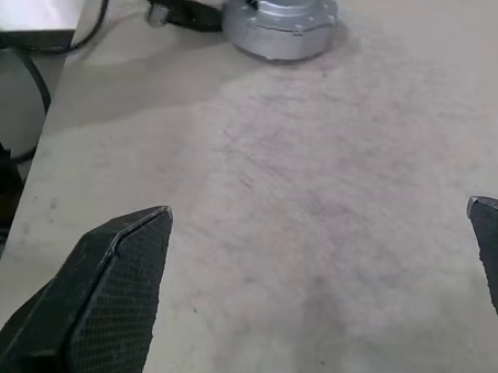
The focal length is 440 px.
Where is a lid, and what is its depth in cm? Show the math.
Location: (279, 17)
Endpoints: (223, 18), (337, 18)
Size in pixels = 337 − 223 = 114 px
Real size ≈ 8.8 cm
Distance = focal length × real size / size in pixels = 440 × 8.8 / 114 = 34.0 cm
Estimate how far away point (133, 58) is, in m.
0.335
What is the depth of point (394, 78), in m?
0.335
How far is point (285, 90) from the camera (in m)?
0.319
